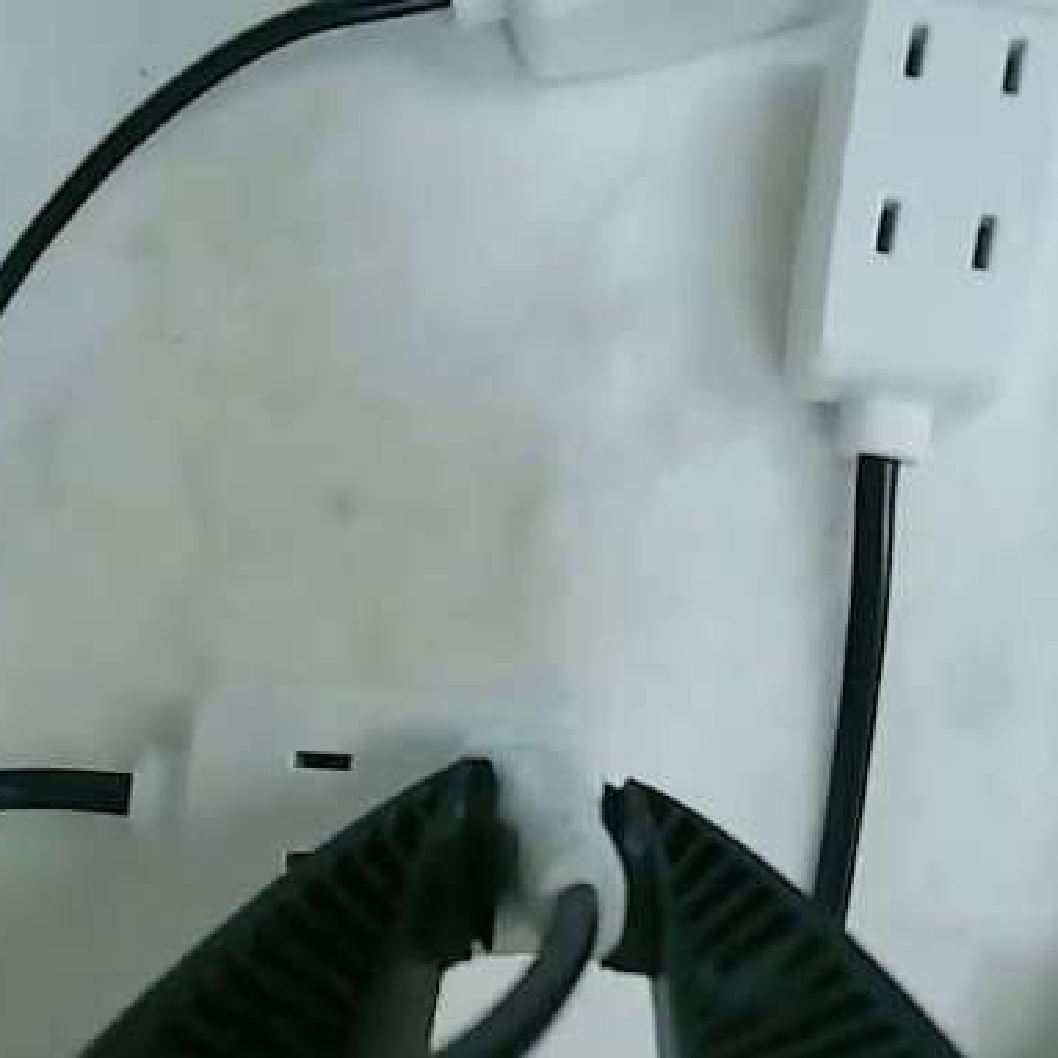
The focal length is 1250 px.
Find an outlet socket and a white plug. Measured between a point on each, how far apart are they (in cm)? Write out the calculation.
Outlet socket: at (932, 208), depth ≈ 15.0 cm
White plug: at (249, 774), depth ≈ 15.2 cm
Offset in the image plane ≈ 10.6 cm
Depth offset = 15.2 - 15.0 = 0.2 cm
Distance = √(offset in the image plane² + depth offset²) = √(10.6² + 0.2²) = 10.6 cm
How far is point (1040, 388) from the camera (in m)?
0.167
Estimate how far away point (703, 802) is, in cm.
16.6
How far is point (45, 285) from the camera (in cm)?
17.7
